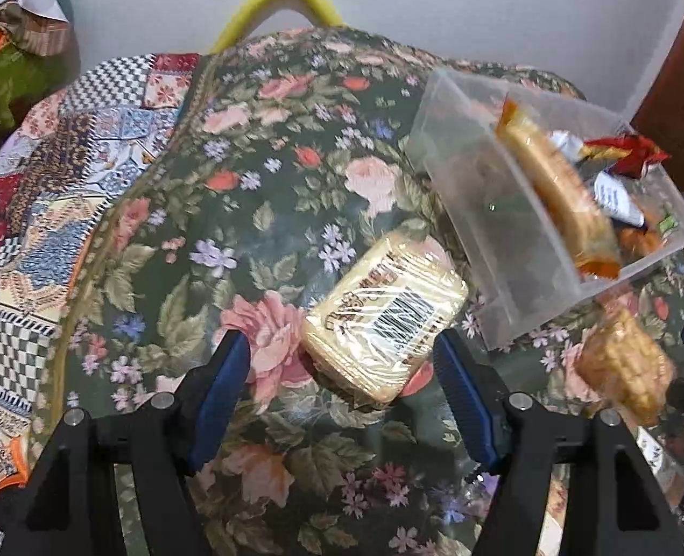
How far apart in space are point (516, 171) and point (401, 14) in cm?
127.9

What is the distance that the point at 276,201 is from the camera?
203 mm

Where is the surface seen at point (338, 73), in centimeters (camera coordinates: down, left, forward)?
(-21.5, 0.4, 30.2)

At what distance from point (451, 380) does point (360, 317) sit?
0.190 ft

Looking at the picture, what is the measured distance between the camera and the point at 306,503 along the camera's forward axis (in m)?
0.136

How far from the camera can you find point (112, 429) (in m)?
0.064

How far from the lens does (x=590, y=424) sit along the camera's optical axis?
64 mm

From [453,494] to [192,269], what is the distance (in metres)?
0.189

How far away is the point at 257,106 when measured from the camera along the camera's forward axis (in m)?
0.284

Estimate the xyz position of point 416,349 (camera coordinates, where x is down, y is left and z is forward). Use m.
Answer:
(0.032, -0.033, 0.143)

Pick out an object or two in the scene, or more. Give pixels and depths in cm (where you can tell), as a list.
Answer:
- barcode [385, 317]: 14.8 cm
- patchwork quilt [20, 246]

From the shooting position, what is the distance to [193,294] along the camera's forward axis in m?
0.170

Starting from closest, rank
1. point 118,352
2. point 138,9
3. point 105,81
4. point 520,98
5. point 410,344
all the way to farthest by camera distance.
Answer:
point 410,344
point 118,352
point 520,98
point 105,81
point 138,9

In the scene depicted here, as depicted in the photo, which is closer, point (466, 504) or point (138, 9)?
point (466, 504)

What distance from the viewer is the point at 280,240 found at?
0.633ft

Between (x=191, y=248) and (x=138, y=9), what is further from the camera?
(x=138, y=9)

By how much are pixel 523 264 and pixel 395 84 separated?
24.8cm

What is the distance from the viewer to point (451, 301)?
0.502 ft
